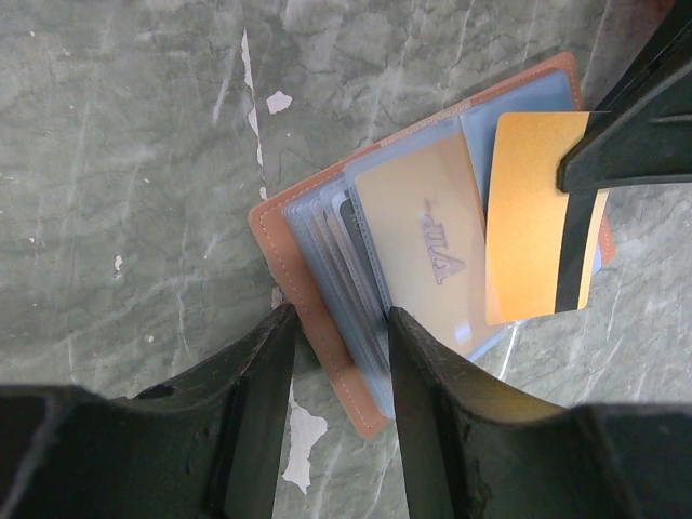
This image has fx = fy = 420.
For this image, determine the depth of the surface at <491, 44>. [centimetres] A rough figure will do.
The distance from the camera to the surface at <491, 44> is 18 centimeters.
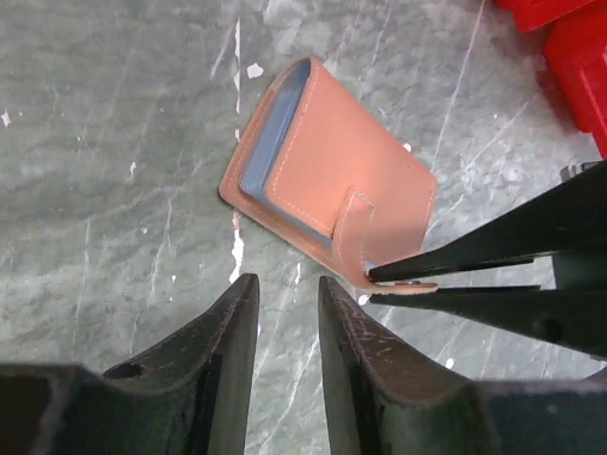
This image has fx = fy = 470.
For this image, determine the depth of the surface at <42, 329>. [centimetres] A rough figure will do.
The distance from the camera to the surface at <42, 329> is 17 centimeters.
